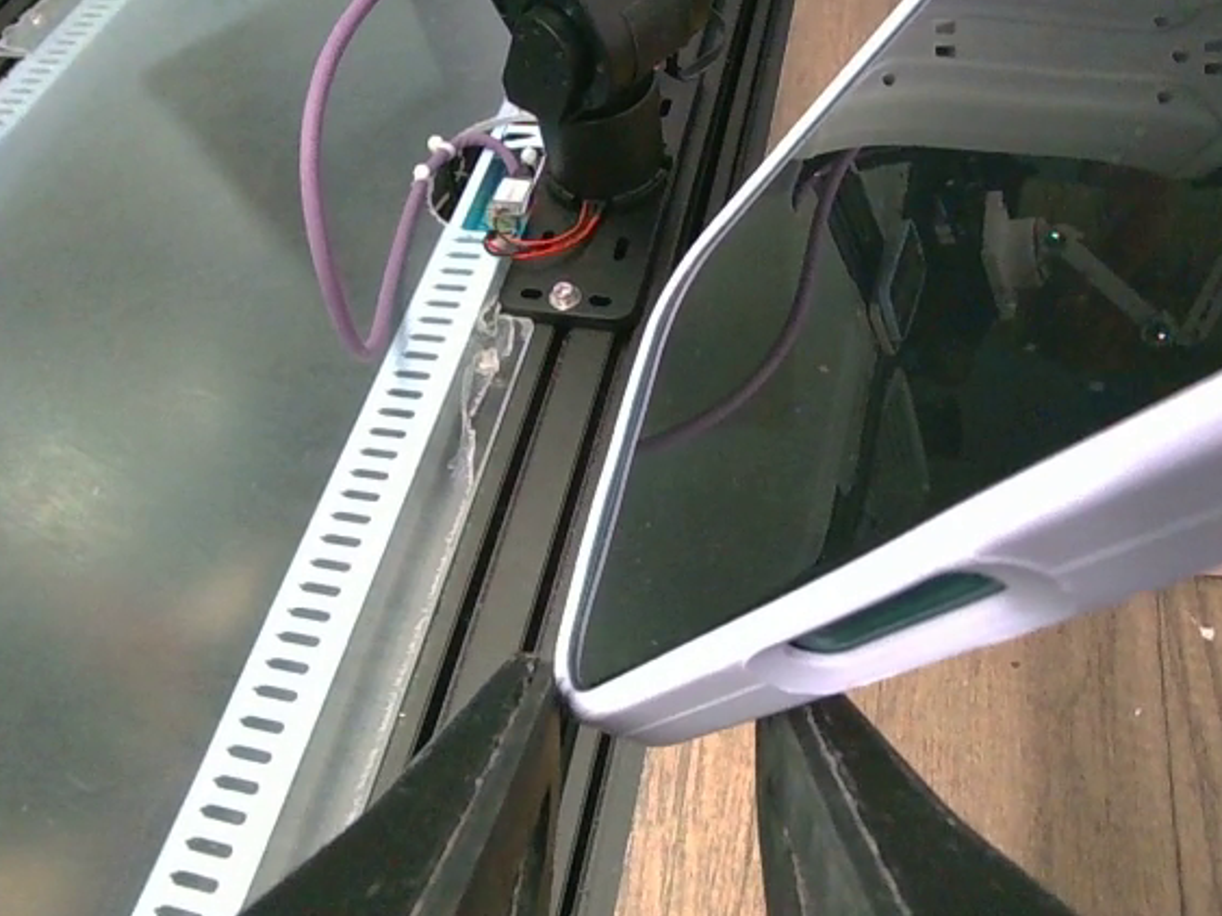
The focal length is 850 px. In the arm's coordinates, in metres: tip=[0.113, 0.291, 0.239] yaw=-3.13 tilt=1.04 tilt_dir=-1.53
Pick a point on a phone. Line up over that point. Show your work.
Phone: pixel (988, 372)
Where the gripper would land: (658, 705)
Error right in the picture ~ 0.026 m
Error up in the picture ~ 0.009 m
Picture right, in the arm's axes = (cos(yaw), sin(yaw)) = (cos(-3.13), sin(-3.13)) = (-1.000, -0.012)
Picture up, in the arm's axes = (-sin(yaw), cos(yaw)) = (0.012, -1.000)
Move = error right * picture right + error up * picture up = 0.026 * (-1.000, -0.012) + 0.009 * (0.012, -1.000) = (-0.026, -0.009) m
New position = tip + move = (0.113, 0.291) + (-0.026, -0.009) = (0.087, 0.282) m
Length of the move = sqrt((-0.026)**2 + (-0.009)**2) = 0.028 m
Already lined up (within 0.02 m)? 0.028 >= 0.02, so no
